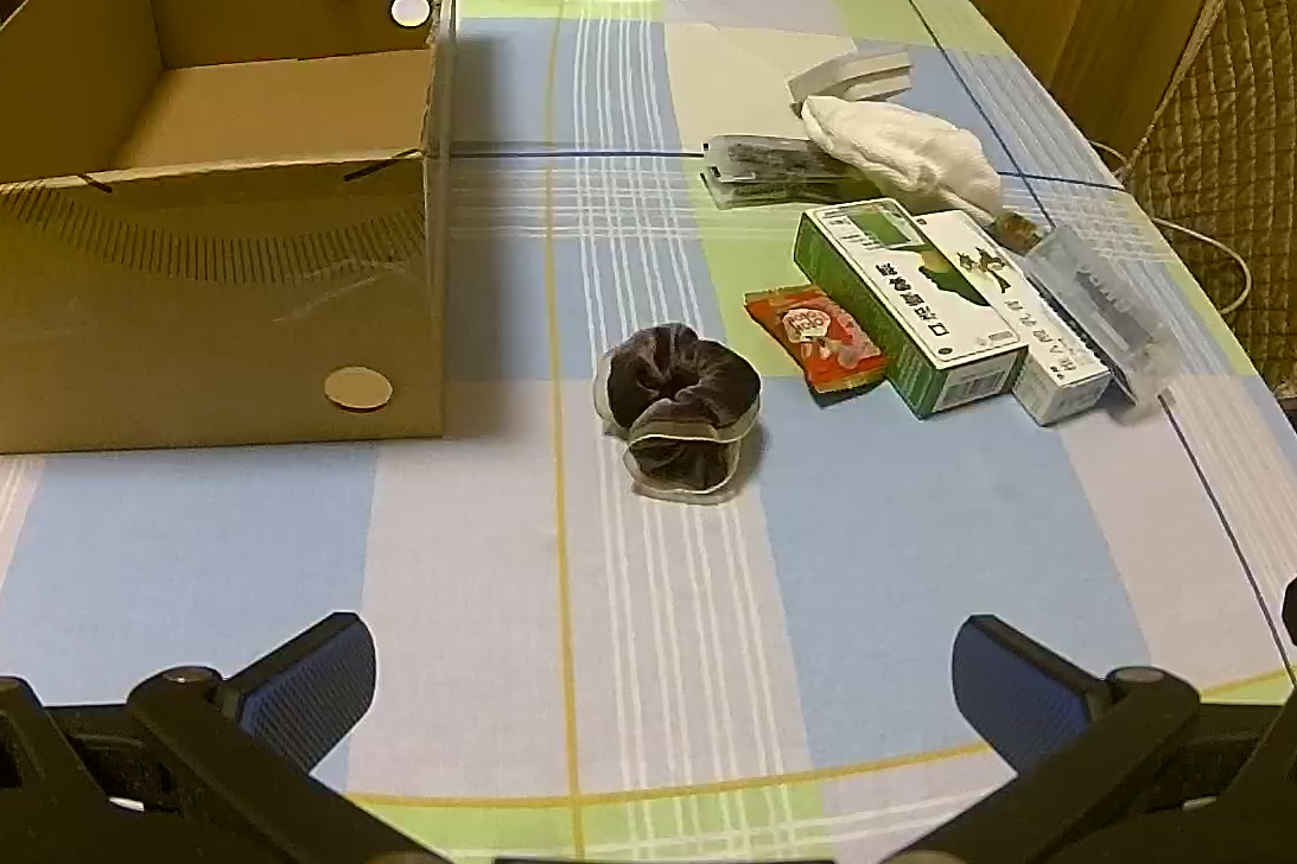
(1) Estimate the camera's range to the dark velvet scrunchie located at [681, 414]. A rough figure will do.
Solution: about 32 centimetres
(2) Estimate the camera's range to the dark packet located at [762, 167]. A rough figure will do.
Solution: about 46 centimetres
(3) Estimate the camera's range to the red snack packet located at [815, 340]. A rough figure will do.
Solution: about 38 centimetres
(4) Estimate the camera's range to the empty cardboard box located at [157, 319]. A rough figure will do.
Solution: about 27 centimetres
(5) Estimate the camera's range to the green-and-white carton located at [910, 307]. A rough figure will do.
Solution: about 38 centimetres
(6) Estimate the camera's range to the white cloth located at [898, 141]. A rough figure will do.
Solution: about 44 centimetres
